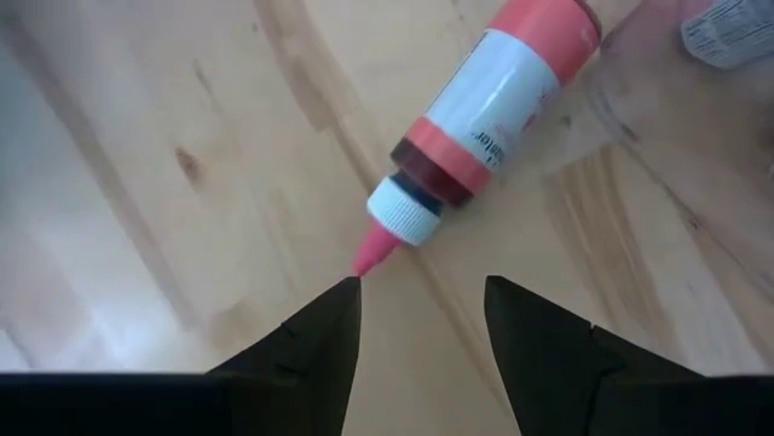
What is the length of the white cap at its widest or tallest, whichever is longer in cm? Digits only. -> 2.3
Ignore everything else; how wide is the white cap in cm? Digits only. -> 1.3
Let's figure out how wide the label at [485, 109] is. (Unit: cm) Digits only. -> 2.8
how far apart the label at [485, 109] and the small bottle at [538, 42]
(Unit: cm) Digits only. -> 2.4
